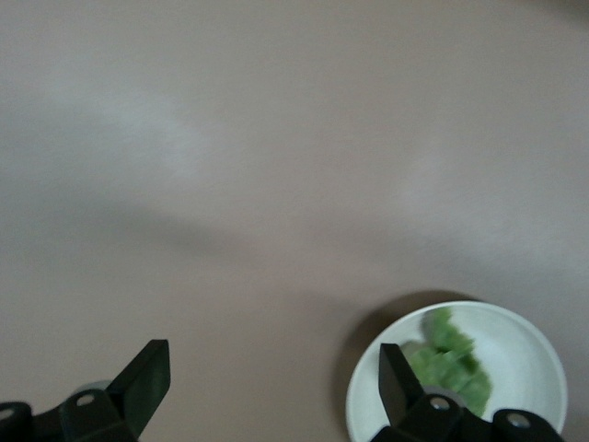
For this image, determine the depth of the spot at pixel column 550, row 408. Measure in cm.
32.5cm.
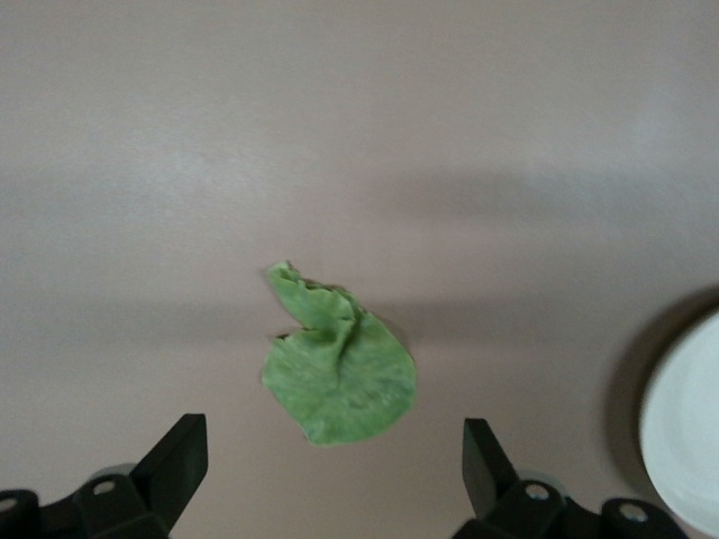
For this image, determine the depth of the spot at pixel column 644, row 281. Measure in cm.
31.1cm.
